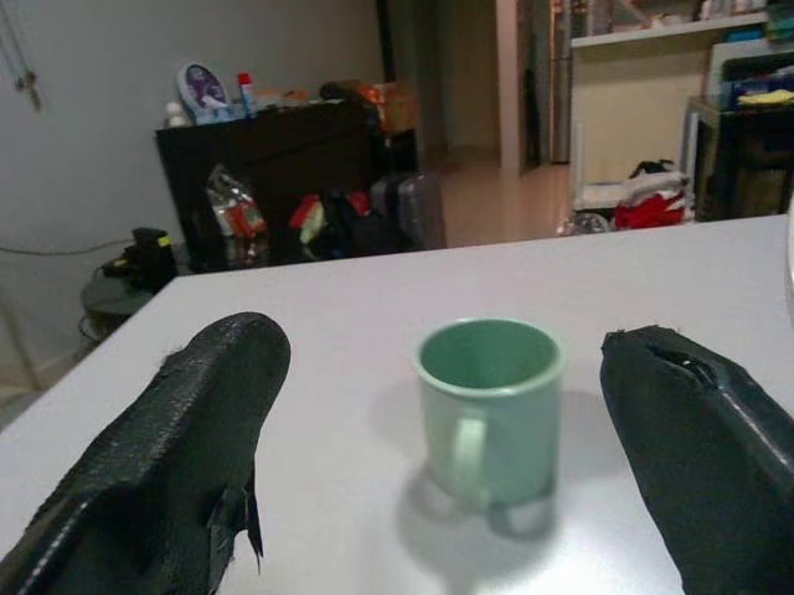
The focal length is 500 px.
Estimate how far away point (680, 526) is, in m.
0.08
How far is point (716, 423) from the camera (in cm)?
6.9
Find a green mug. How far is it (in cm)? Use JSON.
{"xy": [489, 407], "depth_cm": 23.9}
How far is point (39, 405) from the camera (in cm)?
43.0
